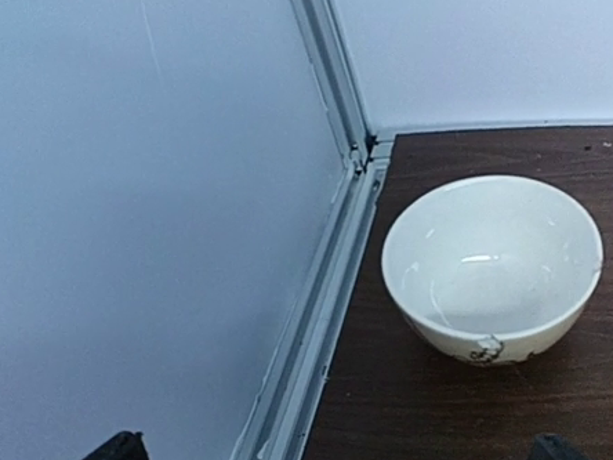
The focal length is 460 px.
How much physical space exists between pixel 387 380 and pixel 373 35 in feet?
1.06

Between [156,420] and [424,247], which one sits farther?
[424,247]

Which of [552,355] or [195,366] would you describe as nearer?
[552,355]

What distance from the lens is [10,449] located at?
151mm

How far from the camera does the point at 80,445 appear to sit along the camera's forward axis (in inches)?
7.23

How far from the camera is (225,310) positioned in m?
0.29

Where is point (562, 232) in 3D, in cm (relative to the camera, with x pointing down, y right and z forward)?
(0.2, 14.4, 23.4)

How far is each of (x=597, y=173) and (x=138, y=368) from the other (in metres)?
0.36

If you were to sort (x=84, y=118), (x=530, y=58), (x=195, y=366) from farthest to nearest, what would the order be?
1. (x=530, y=58)
2. (x=195, y=366)
3. (x=84, y=118)

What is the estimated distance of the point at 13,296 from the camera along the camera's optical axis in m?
0.16

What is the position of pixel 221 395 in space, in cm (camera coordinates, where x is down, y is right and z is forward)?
(10.6, -5.6, 28.4)

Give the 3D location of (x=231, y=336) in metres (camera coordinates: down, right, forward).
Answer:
(0.070, -0.050, 0.299)

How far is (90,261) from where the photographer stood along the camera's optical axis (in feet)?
0.66

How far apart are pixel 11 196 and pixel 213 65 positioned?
0.17 meters

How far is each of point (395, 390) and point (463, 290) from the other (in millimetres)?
72

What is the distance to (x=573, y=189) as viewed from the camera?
321 millimetres

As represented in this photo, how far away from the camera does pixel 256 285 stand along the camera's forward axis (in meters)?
0.33

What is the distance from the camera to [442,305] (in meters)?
0.27

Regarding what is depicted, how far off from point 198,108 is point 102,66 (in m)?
0.08

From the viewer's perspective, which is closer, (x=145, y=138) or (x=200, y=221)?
(x=145, y=138)

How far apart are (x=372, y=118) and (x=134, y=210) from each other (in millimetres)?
328

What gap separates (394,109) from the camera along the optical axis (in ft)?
1.56

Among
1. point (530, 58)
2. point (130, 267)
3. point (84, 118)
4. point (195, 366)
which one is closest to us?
point (84, 118)
